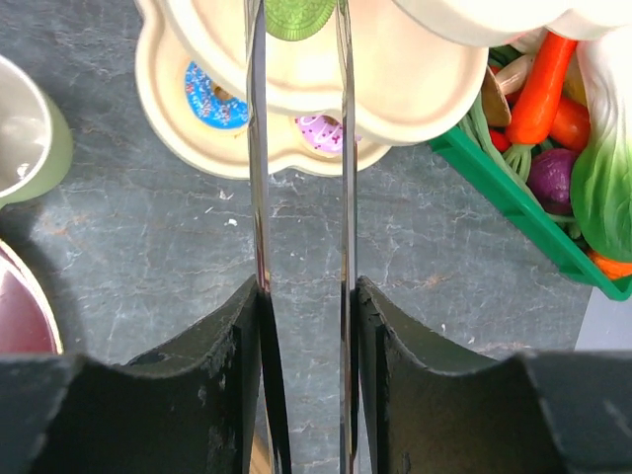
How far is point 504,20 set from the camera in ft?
0.407

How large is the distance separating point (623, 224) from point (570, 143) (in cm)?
10.2

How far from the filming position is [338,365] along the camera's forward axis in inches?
15.61

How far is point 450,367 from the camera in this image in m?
0.065

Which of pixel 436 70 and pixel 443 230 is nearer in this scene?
pixel 436 70

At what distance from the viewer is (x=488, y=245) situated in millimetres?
460

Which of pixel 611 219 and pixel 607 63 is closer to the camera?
pixel 607 63

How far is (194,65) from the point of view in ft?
0.968

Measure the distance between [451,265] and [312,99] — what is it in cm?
29.5

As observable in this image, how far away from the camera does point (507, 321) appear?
0.480 meters

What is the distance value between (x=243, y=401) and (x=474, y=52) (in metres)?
0.273

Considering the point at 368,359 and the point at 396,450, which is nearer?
the point at 396,450

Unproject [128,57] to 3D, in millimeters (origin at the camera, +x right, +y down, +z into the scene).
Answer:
(-150, -146, 309)

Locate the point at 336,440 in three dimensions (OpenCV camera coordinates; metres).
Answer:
(0.023, 0.211, 0.401)

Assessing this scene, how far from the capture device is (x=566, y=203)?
418mm

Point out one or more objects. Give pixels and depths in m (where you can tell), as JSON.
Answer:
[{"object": "blue donut", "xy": [207, 94], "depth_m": 0.300}, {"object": "pink donut", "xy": [321, 131], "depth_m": 0.337}, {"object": "green macaron", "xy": [294, 15]}]

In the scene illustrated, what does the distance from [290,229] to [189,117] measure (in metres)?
0.132

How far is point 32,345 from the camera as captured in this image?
294 mm
